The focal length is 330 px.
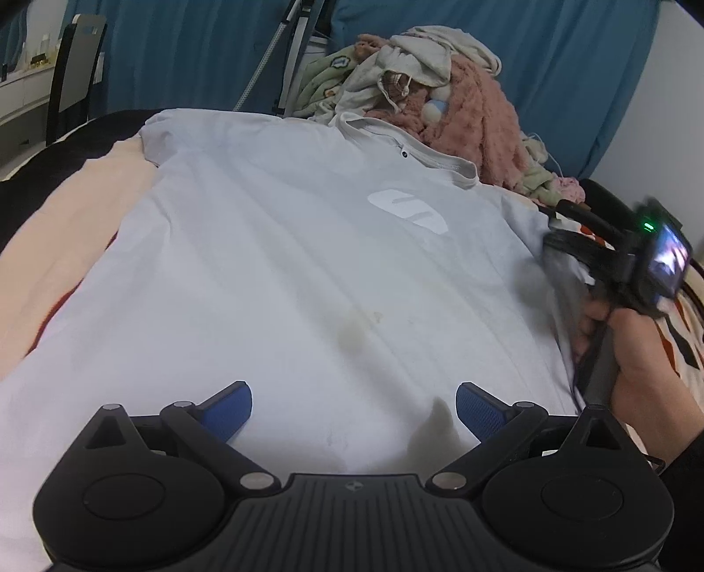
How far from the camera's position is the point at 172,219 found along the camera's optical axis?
0.751 ft

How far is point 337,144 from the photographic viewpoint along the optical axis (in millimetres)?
413

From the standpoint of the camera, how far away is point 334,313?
210mm

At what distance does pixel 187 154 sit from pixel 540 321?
1.313ft

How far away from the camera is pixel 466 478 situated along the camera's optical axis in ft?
0.201

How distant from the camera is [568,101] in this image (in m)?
1.234

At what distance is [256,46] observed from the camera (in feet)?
3.324

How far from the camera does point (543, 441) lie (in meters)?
0.079

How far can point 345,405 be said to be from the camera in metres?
0.168

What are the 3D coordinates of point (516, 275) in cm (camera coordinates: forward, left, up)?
(34.8, -18.8, 3.6)

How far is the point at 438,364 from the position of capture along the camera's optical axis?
0.658 ft

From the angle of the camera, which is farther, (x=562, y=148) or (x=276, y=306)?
(x=562, y=148)

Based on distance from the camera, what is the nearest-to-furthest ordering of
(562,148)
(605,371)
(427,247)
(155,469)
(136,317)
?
1. (155,469)
2. (136,317)
3. (605,371)
4. (427,247)
5. (562,148)

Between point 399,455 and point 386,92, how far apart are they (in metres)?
1.063

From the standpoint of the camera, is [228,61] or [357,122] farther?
[228,61]

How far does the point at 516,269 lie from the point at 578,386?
0.551 ft

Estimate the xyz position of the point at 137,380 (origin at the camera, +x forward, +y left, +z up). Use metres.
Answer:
(0.143, 0.115, -0.039)

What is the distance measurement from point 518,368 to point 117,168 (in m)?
0.437

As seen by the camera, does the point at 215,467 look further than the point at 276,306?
No

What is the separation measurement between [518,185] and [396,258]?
3.406 ft

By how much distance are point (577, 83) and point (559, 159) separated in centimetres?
49.7

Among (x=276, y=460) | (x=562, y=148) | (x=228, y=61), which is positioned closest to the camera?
(x=276, y=460)

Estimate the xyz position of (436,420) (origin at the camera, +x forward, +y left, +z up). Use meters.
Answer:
(0.172, -0.046, -0.064)
